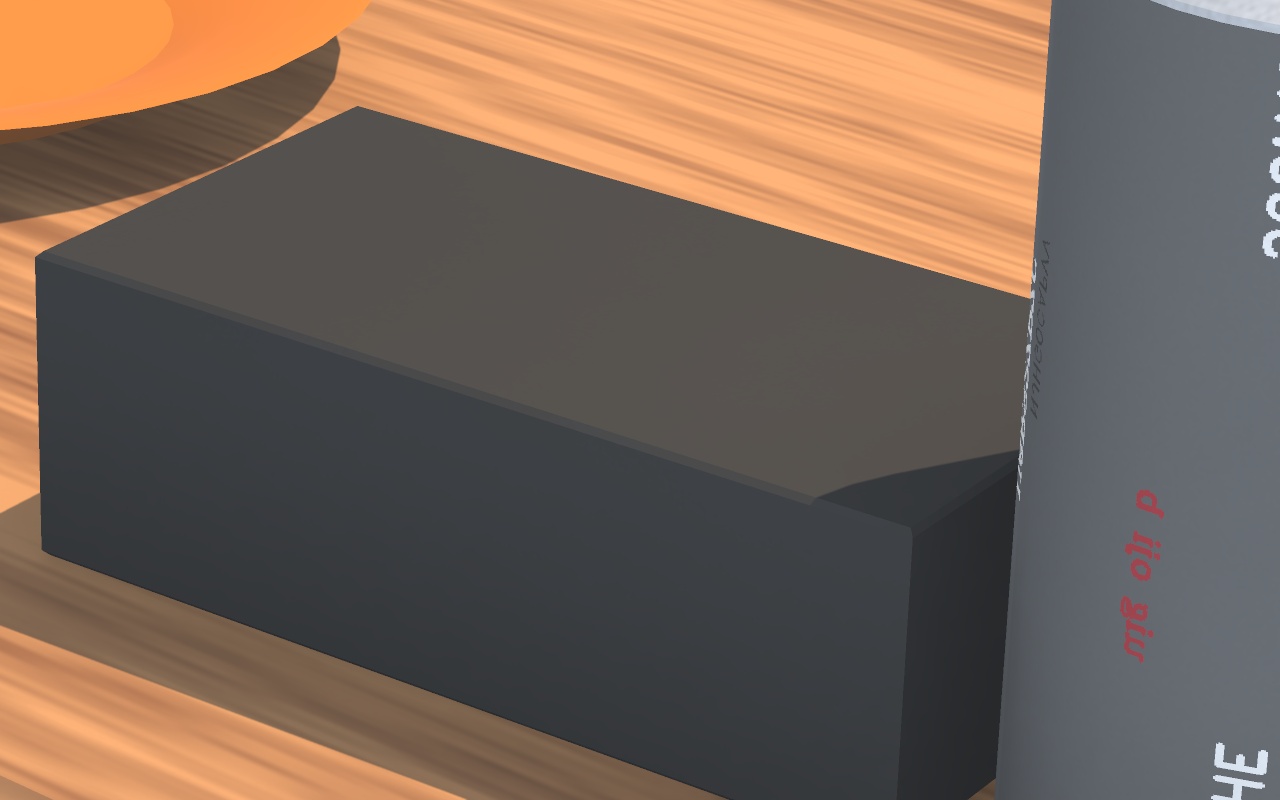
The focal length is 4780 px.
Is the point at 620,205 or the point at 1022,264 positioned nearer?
the point at 620,205

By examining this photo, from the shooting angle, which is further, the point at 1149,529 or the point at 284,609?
the point at 284,609

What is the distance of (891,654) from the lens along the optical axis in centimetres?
56.1

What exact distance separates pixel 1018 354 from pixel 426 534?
0.078 metres

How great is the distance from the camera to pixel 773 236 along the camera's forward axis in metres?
0.632

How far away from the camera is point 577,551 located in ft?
1.914

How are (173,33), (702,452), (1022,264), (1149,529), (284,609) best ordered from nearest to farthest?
(1149,529) → (702,452) → (284,609) → (1022,264) → (173,33)

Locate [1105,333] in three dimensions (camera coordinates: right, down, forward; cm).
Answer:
(5.1, -0.7, 52.3)

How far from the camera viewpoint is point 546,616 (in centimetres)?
59.0

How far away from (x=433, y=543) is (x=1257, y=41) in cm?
14.5

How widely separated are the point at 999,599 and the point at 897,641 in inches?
0.87

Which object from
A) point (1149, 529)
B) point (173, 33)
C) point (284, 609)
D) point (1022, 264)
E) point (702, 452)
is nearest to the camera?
point (1149, 529)

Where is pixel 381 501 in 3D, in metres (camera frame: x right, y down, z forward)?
(-0.032, 0.013, 0.599)

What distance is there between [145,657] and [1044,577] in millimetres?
130

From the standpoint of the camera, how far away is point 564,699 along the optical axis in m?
0.593

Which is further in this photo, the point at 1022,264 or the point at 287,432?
the point at 1022,264

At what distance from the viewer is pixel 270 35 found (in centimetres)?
78.4

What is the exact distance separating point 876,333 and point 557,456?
0.049 meters

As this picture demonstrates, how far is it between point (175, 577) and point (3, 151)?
163mm

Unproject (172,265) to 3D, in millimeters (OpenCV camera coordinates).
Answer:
(-60, -17, 617)

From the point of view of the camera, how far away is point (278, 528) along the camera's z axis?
2.006ft

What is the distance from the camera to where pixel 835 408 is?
22.97 inches

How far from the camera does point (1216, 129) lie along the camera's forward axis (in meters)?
0.504
